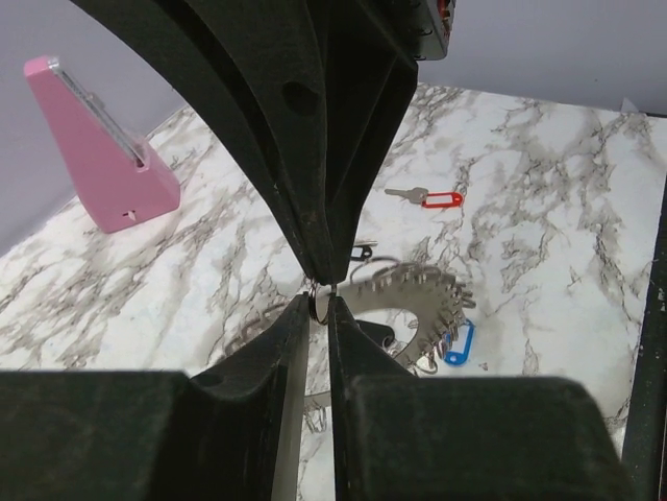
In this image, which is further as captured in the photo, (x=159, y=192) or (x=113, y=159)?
(x=159, y=192)

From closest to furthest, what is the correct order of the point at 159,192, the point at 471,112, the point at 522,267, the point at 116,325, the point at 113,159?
the point at 522,267 < the point at 116,325 < the point at 113,159 < the point at 159,192 < the point at 471,112

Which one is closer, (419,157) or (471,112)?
(419,157)

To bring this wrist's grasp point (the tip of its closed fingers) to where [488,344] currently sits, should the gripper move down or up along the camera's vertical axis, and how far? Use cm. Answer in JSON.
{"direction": "down", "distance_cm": 6.1}

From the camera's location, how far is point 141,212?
1.728 ft

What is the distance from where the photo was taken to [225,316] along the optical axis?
0.42 metres

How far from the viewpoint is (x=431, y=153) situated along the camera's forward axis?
534 mm

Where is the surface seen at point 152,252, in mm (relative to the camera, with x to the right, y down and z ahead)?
(-225, -4, 499)

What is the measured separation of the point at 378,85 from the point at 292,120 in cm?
3.7

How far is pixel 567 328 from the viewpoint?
1.183 feet

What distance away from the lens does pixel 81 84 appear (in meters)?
0.44

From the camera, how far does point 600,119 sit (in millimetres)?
528

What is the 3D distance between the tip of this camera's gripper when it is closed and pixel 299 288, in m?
0.28

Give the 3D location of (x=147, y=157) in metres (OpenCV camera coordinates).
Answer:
(-0.239, -0.124, 0.513)

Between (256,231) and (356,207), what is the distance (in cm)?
36.2

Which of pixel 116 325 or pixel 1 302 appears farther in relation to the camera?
pixel 1 302

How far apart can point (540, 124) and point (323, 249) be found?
1.699 feet

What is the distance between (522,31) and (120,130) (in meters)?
0.55

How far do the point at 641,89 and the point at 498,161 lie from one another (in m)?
0.24

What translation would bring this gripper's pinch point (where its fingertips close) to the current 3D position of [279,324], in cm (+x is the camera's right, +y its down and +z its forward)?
(-0.9, 0.0, -3.6)

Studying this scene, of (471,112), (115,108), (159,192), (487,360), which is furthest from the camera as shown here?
(115,108)

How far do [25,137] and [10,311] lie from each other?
0.748 feet

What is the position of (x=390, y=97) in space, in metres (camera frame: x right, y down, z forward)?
(0.018, -0.053, 0.136)

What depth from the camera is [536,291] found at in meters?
0.39

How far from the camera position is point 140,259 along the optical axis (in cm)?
49.4

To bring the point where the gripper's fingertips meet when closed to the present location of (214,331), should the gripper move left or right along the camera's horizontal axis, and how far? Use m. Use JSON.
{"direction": "left", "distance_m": 0.118}

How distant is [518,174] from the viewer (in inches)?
19.16
